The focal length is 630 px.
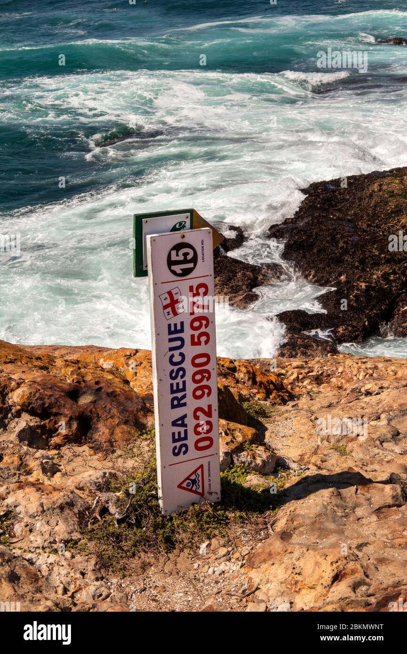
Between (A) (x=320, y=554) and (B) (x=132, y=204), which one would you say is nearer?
(A) (x=320, y=554)

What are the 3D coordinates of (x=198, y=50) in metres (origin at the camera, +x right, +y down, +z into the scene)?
(-0.27, -15.33, 34.91)

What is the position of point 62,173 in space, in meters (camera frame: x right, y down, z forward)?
(-4.57, -4.95, 20.34)

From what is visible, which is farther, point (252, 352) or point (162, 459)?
point (252, 352)

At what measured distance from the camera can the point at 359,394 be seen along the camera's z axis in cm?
827

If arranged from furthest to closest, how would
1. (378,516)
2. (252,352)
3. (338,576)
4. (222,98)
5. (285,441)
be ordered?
(222,98) > (252,352) > (285,441) > (378,516) > (338,576)

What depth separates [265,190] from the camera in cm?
1714

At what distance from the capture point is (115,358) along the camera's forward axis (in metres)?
7.85

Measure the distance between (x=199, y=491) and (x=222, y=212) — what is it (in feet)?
37.8

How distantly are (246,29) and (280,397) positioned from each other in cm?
3676

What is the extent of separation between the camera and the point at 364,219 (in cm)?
1487

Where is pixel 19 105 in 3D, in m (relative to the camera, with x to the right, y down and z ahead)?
(-7.76, -9.34, 26.50)

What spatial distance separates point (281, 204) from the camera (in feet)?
53.4

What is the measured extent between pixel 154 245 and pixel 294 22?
41.4 metres

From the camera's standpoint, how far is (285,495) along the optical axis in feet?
18.9

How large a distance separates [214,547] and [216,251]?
990cm

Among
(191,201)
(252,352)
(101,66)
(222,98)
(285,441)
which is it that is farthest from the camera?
(101,66)

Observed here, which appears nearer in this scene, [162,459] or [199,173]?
[162,459]

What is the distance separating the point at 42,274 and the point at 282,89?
17.8 meters

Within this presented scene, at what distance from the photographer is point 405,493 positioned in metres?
5.53

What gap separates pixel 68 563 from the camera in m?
4.84

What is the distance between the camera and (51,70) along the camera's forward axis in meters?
32.0

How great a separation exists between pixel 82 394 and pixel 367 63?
29.8 meters
